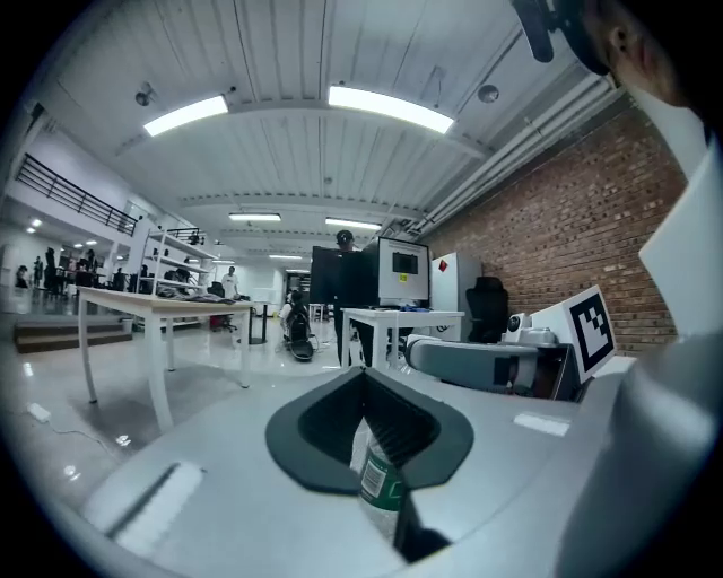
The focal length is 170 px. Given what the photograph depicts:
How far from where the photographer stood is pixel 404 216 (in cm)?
343.0

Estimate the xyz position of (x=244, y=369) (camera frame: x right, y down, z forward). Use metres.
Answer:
(-0.984, 0.732, 1.218)

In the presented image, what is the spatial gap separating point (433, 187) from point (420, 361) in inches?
135.14

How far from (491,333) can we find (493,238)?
1445mm

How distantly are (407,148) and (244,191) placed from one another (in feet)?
9.948

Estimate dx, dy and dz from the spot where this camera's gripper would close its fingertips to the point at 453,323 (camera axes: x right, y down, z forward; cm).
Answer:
(54.6, 17.2, 79.9)

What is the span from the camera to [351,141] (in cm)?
186.4

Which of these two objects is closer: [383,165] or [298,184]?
[383,165]

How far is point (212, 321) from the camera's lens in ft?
11.034

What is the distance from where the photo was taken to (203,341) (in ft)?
7.478

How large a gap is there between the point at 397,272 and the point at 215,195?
4068 mm

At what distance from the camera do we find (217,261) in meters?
3.896

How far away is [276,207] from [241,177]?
3.034ft

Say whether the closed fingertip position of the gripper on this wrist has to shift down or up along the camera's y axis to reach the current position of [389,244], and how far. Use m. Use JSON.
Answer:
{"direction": "up", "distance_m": 0.325}

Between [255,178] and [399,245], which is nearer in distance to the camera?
[399,245]

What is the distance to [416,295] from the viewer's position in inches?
44.82

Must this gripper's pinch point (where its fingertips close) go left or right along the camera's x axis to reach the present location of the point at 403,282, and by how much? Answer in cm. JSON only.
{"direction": "right", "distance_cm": 29.3}

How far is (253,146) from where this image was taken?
5.764ft

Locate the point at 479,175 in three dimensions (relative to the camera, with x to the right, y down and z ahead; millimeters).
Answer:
(1611, -1468, 1757)

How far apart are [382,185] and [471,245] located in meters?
1.849

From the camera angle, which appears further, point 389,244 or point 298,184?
point 298,184

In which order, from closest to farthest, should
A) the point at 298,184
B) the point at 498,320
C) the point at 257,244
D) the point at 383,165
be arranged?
1. the point at 498,320
2. the point at 383,165
3. the point at 298,184
4. the point at 257,244

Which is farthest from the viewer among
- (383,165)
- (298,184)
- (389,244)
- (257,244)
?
(257,244)

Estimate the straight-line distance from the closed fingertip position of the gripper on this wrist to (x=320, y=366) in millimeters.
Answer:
2202

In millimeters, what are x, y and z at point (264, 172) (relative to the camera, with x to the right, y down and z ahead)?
(-1567, -1892, 2323)

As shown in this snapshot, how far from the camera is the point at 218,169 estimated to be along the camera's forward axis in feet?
6.695

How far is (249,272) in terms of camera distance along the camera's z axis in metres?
4.127
